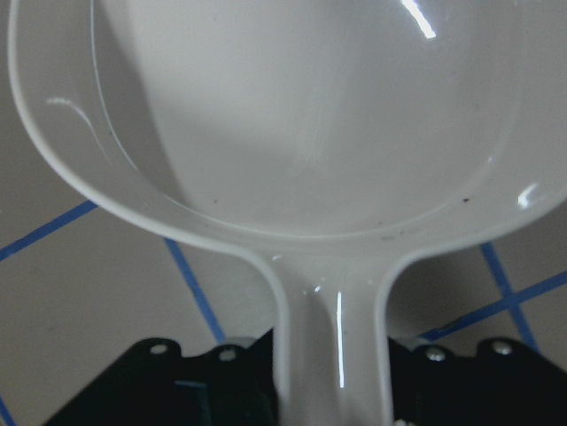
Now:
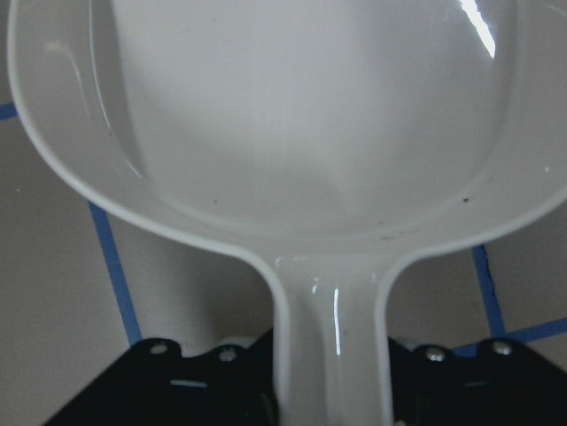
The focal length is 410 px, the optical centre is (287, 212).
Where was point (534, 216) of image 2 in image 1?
moved
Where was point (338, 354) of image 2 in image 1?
moved
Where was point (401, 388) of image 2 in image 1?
on the gripper
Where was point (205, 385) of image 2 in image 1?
on the gripper
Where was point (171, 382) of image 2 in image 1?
on the gripper
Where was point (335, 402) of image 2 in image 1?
moved
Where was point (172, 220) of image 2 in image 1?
moved
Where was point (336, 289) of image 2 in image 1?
moved
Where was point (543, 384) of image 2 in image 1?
on the gripper
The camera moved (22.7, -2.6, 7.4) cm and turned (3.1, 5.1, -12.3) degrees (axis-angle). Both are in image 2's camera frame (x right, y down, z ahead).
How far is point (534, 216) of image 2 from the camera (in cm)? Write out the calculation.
In image 1: it moved, so can't triangulate
Depth by eye ~ 14.5 cm
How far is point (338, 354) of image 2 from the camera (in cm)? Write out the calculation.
In image 1: it moved, so can't triangulate
Depth by eye ~ 11.2 cm
